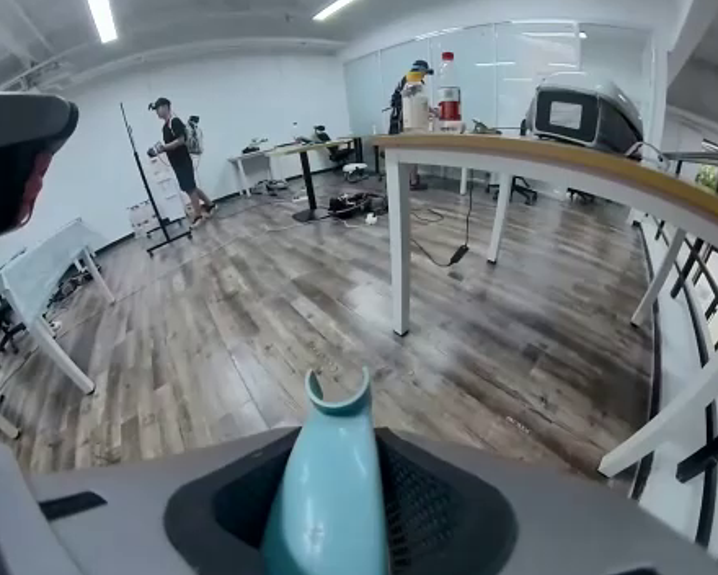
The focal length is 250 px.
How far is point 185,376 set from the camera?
94.6cm

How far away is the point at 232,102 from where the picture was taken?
3733 millimetres

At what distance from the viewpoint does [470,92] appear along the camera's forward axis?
10.048ft

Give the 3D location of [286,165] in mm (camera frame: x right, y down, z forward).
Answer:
(-1512, -2602, 4887)

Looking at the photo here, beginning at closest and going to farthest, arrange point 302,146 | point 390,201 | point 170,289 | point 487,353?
point 390,201 → point 487,353 → point 170,289 → point 302,146

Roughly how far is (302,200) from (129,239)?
3.436 m

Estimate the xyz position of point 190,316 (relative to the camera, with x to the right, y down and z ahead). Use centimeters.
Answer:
(-104.5, 16.3, 133.6)

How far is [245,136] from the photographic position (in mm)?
4140

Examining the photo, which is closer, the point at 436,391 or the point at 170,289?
the point at 436,391

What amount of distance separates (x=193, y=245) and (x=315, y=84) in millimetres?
4441

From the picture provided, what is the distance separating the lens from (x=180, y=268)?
1.973 metres

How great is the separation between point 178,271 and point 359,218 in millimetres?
1806

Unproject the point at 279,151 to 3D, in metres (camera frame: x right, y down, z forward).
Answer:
(-0.708, -1.257, 2.066)

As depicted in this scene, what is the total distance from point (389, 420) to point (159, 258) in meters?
2.929

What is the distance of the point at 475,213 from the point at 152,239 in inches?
174.36

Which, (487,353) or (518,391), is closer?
(518,391)

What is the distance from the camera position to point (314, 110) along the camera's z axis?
4.678m

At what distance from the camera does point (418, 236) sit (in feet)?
6.448

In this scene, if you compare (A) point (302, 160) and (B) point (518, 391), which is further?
(A) point (302, 160)

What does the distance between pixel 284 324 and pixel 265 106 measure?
4.945m

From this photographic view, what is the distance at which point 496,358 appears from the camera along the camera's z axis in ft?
2.994

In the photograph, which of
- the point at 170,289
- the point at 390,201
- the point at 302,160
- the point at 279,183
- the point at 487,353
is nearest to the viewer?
the point at 390,201

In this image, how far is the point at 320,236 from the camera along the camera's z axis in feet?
7.066
